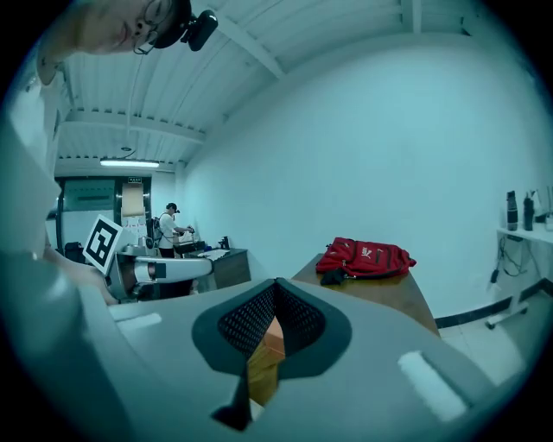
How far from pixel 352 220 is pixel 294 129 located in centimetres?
94.7

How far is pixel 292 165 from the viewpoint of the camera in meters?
1.12

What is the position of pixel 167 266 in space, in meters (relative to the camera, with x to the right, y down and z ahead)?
(-0.135, 0.060, 0.128)

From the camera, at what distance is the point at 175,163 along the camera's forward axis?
2892 mm

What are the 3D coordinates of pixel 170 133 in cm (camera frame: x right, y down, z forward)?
(-178.9, -142.8, 160.5)

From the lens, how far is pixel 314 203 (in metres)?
1.03

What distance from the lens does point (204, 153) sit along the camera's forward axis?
213.8 centimetres

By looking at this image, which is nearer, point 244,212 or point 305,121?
point 305,121

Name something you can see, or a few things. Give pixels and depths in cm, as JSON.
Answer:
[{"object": "box", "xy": [270, 337], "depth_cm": 24.4}]

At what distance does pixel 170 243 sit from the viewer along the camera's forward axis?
201.9 centimetres

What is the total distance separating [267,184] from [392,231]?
1.14 metres

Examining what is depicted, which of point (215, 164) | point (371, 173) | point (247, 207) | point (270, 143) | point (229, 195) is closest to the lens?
point (371, 173)

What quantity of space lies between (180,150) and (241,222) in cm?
252.1

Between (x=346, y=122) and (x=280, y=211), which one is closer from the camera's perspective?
(x=346, y=122)

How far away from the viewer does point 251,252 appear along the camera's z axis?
1494 mm

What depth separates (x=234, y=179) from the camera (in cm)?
160.0

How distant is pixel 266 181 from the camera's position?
51.32 inches

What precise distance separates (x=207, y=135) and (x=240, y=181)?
4.878 ft
